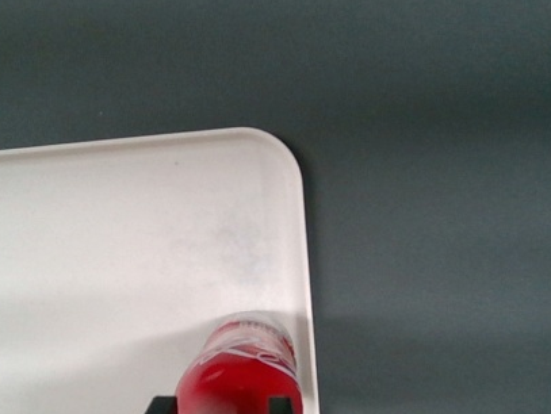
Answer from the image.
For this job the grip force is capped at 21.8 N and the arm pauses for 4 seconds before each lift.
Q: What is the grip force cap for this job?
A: 21.8 N
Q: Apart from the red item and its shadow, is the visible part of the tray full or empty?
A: Empty
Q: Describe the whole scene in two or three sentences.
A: A pale tray with rounded corners and a thin raised rim rests on a plain dark grey surface. A red object with white lettering, which looks like a drink bottle, is near the tray's corner at the bottom of the view. Black gripper tips show on either side of it.
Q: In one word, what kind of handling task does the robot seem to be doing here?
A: Pick-and-place
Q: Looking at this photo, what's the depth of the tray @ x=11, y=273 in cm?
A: 31.1
